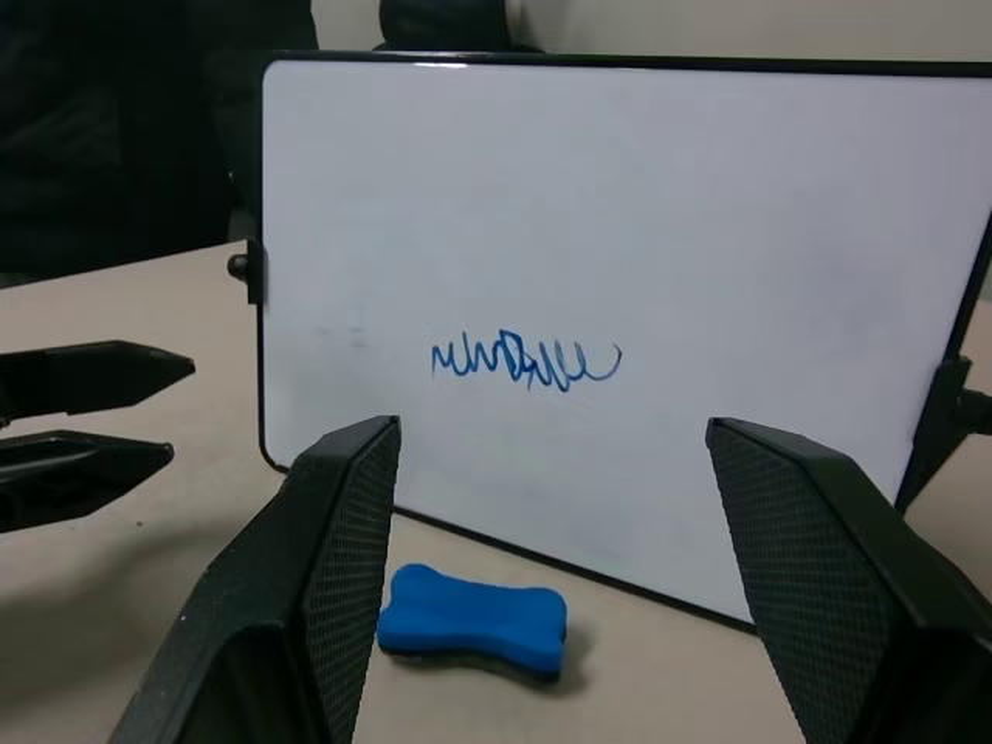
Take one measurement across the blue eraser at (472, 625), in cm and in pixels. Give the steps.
True span ≈ 2.5 cm
Opposite edges: (468, 655), (480, 583)
Apparent span = √((480 − 468)² + (655 − 583)²) = 73 px
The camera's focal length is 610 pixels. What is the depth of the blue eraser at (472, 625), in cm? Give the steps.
Depth = focal length × true span ÷ apparent span = 610 × 2.5 ÷ 73 = 20.9 cm
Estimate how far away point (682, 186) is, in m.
0.203
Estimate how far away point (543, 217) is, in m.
0.226
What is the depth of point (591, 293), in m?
0.224
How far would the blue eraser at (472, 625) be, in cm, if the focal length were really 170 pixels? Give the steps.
Depth = focal length × true span ÷ apparent span = 170 × 2.5 ÷ 73 = 5.8 cm
